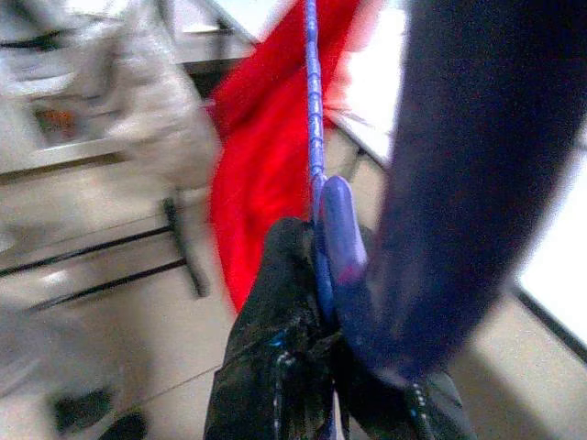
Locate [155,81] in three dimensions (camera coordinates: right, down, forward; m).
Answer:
(-0.222, -0.216, 0.589)

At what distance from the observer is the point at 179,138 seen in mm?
659

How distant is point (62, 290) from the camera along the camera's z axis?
3.077ft

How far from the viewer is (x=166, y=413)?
805mm

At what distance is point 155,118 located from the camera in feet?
2.094

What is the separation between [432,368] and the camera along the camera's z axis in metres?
0.064

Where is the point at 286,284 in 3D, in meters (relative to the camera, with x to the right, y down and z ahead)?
(-0.001, 0.012, 0.065)

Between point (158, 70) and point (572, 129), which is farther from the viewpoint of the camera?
point (158, 70)

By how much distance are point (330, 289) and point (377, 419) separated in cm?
2.3

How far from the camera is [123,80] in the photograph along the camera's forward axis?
0.574 metres

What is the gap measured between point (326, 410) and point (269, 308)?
2.2 cm

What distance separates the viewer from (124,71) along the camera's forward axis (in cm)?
56.4

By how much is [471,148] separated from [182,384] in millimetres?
933

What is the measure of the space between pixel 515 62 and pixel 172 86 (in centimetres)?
63.0

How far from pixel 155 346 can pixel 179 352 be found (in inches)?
2.30

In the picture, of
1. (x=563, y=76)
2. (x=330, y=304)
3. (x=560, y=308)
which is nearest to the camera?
(x=563, y=76)

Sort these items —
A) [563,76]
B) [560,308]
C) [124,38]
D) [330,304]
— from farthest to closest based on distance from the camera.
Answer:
[124,38], [560,308], [330,304], [563,76]

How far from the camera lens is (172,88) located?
0.603 metres

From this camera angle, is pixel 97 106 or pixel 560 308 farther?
pixel 97 106

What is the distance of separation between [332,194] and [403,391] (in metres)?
0.038

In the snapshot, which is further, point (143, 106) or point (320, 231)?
point (143, 106)

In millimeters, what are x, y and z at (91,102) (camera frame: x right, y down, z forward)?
(-336, -189, 608)

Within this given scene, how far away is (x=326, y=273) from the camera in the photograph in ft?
0.237
